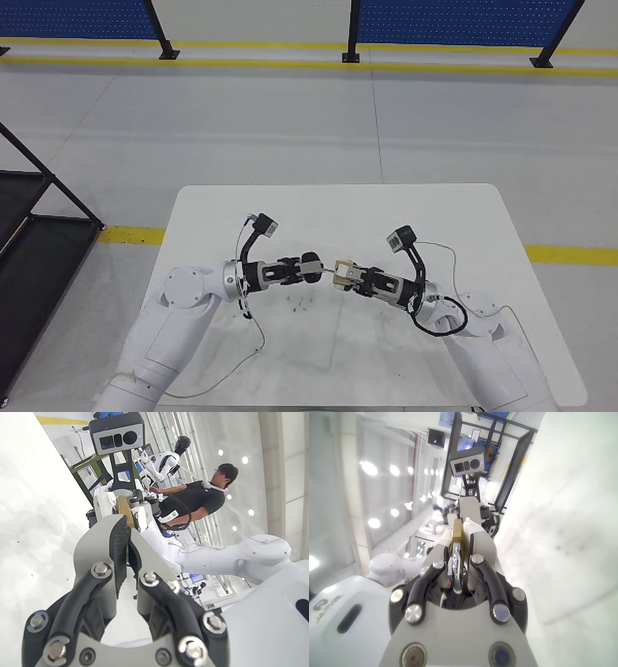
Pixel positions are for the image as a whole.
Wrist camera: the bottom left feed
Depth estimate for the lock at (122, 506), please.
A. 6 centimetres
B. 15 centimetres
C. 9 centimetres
B
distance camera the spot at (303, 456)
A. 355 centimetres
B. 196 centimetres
A
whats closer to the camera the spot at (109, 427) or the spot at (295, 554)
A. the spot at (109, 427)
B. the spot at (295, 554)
A
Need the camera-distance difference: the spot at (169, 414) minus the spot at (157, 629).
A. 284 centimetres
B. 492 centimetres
B
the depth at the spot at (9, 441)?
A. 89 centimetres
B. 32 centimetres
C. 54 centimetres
B
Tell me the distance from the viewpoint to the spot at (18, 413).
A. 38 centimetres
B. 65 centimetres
A
